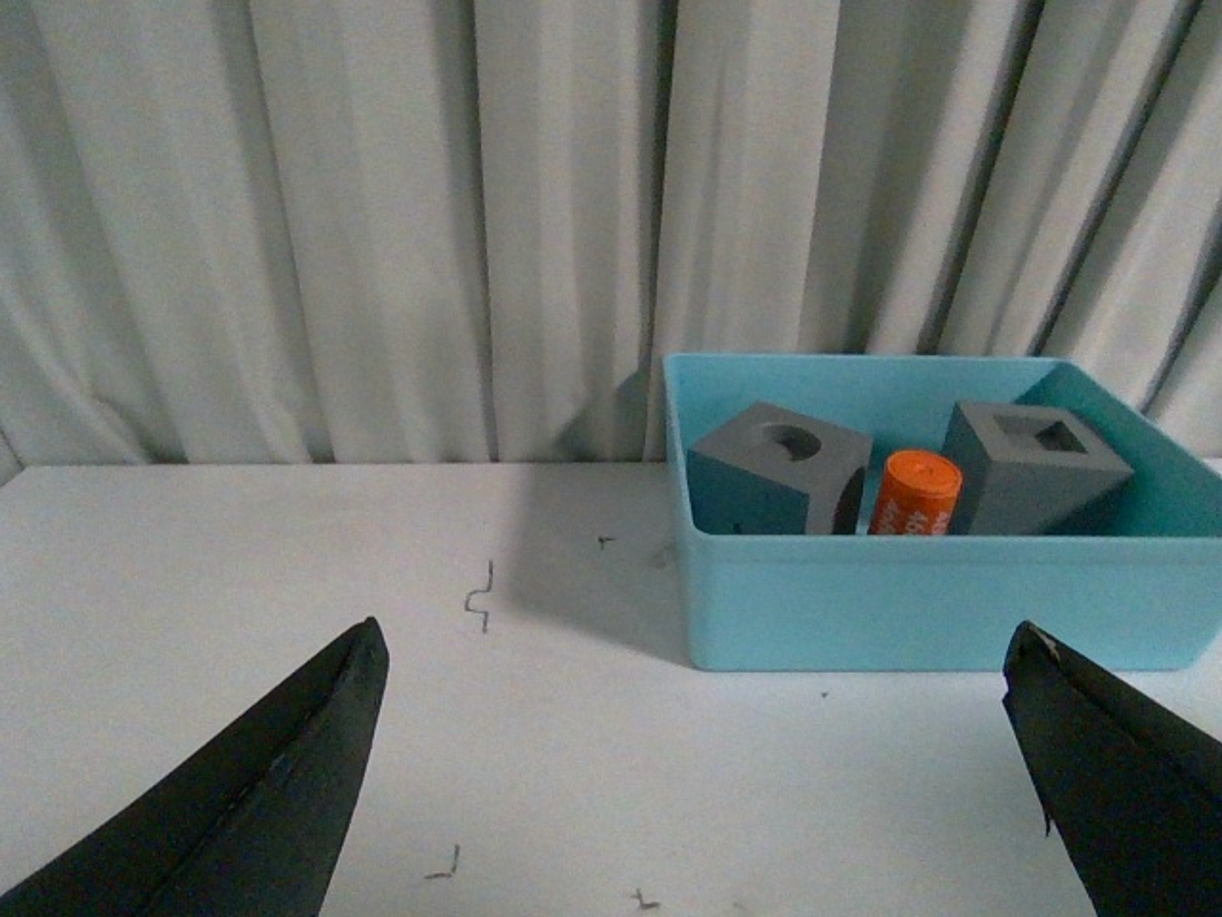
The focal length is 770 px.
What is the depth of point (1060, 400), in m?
0.567
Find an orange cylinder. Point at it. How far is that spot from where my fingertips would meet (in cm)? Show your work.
Where the fingertips would meet: pixel (677, 630), depth ≈ 10.2 cm
Orange cylinder: pixel (923, 482), depth ≈ 45.2 cm
Forward = object depth - fingertip depth = 45.2 - 10.2 = 35.0 cm
Right of the fingertips ≈ 17.7 cm
Down from the fingertips ≈ -1.4 cm
Total distance = √(forward² + right² + down²) = √(35.0² + 17.7² + (-1.4)²) = 39.2 cm
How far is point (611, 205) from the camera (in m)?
0.513
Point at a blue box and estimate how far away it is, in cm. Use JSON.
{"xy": [833, 621], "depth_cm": 41.8}
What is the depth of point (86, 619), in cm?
47.6
